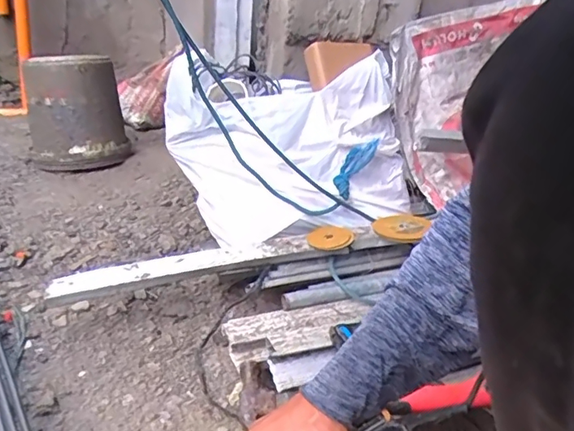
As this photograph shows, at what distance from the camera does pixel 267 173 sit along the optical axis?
901 millimetres

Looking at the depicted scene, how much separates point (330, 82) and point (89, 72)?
0.792m

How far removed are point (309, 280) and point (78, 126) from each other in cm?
89.6

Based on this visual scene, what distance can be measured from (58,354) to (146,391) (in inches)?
6.88

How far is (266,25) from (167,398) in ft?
2.419

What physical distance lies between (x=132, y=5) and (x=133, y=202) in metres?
1.382

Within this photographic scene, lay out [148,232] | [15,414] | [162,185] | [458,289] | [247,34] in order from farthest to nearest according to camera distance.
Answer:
1. [247,34]
2. [162,185]
3. [148,232]
4. [15,414]
5. [458,289]

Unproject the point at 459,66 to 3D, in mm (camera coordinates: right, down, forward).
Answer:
(376, -324, 1099)

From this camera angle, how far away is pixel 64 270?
3.262 ft

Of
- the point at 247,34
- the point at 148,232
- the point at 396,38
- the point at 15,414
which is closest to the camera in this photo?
the point at 15,414

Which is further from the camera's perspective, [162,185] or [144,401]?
[162,185]

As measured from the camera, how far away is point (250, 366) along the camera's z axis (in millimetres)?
659

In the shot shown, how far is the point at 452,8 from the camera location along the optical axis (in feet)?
3.441

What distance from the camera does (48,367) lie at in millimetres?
767

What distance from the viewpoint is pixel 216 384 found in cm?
73.9

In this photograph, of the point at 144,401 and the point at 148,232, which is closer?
the point at 144,401

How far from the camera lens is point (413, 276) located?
0.446 m

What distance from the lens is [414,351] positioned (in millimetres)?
444

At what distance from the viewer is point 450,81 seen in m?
1.094

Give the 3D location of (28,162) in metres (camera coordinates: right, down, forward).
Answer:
(-0.748, -0.154, 1.465)

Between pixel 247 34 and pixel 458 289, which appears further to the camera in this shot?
pixel 247 34

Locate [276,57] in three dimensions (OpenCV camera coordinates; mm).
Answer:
(-22, -316, 1010)

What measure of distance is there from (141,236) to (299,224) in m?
0.435
